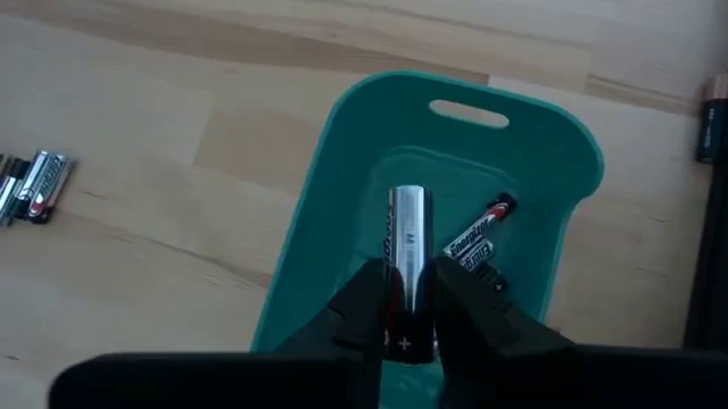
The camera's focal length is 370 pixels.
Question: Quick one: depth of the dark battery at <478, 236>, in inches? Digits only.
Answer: 7.0

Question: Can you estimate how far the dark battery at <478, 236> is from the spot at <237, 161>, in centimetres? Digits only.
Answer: 13.8

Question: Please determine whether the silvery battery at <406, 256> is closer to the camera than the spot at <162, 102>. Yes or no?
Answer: yes

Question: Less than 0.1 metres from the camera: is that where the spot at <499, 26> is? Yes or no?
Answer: no

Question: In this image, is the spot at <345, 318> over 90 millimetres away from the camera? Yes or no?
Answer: no

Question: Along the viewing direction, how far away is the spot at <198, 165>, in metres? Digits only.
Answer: 0.215

